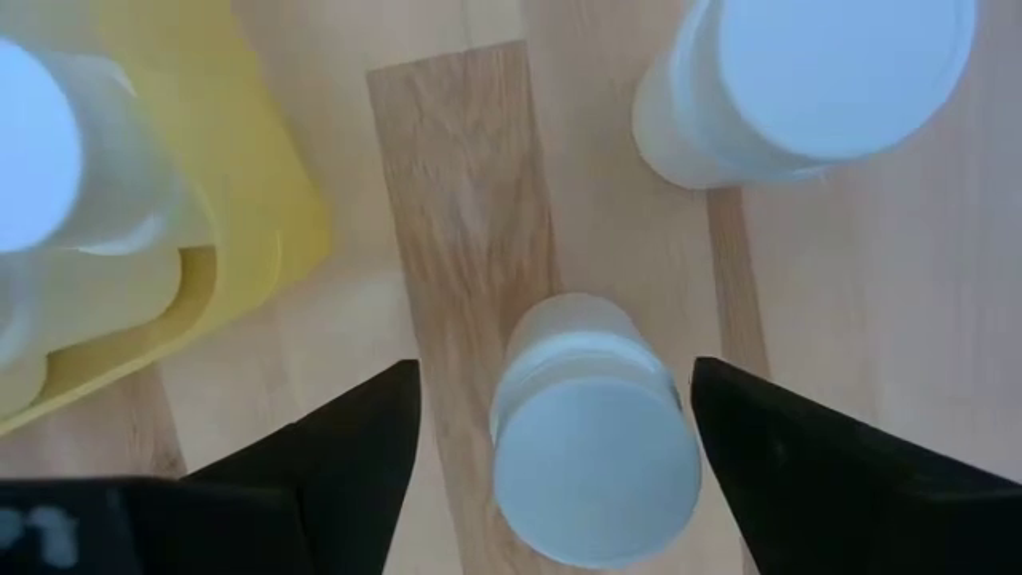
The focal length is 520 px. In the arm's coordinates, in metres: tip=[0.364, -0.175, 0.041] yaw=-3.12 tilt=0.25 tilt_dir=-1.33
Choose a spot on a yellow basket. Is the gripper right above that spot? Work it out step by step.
Yellow basket: pixel (197, 114)
Going straight down, the gripper lands at: (562, 383)
Error right in the picture ≈ -0.071 m
Error up in the picture ≈ 0.055 m
Picture right, in the arm's axes = (cos(yaw), sin(yaw)) = (cos(-3.12), sin(-3.12)) = (-1.000, -0.022)
Picture up, in the arm's axes = (-sin(yaw), cos(yaw)) = (0.022, -1.000)
Move = error right × picture right + error up × picture up = -0.071 × (-1.000, -0.022) + 0.055 × (0.022, -1.000) = (0.072, -0.053) m
Target = tip + move = (0.364, -0.175) + (0.072, -0.053) = (0.436, -0.228) m
Length of the move = √(0.072² + (-0.053)²) = 0.089 m
Lined up (within 0.02 m)? 0.089 ≥ 0.02, so no
